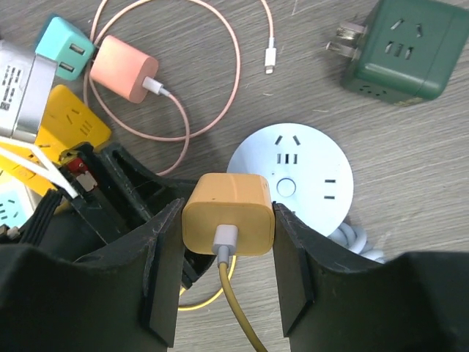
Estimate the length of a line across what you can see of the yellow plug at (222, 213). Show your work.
Real size ≈ 4.2 cm
Edges: (183, 212), (273, 215)
Size in the image = √((273 − 183)² + (215 − 212)²) = 90 px
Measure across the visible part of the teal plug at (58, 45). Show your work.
Real size ≈ 4.8 cm
Edges: (40, 32), (85, 64)
Size in the image = √((85 − 40)² + (64 − 32)²) = 55 px
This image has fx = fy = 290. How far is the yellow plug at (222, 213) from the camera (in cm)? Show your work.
Depth = focal length × real size / size in the image = 290 × 4.2 / 90 = 13.5 cm
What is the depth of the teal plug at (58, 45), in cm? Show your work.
Depth = focal length × real size / size in the image = 290 × 4.8 / 55 = 25.3 cm
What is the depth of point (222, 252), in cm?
12.1
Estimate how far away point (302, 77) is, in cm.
24.4
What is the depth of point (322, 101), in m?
0.244
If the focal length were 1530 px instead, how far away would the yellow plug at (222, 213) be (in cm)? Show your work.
Depth = focal length × real size / size in the image = 1530 × 4.2 / 90 = 71.4 cm
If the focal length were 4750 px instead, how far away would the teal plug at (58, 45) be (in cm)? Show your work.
Depth = focal length × real size / size in the image = 4750 × 4.8 / 55 = 414.5 cm
